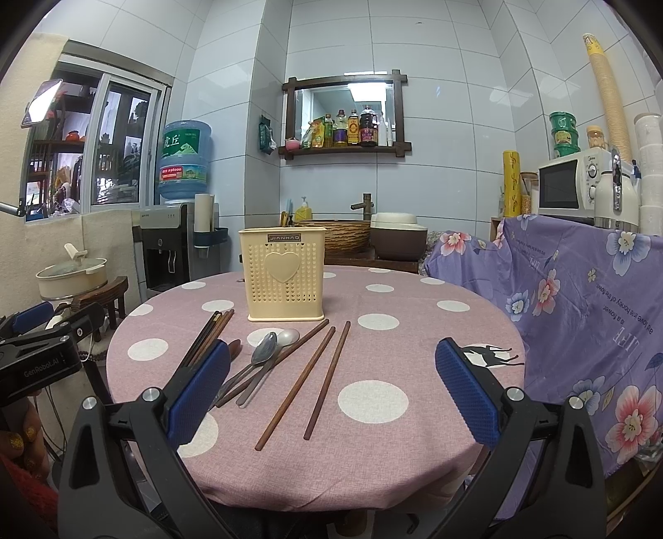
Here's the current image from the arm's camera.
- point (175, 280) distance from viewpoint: 101.9 centimeters
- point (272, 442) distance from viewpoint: 17.3 centimeters
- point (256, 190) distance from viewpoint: 124.2 centimeters
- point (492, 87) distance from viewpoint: 105.8 centimeters
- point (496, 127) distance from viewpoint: 112.7 centimeters
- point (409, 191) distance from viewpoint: 134.9 centimeters
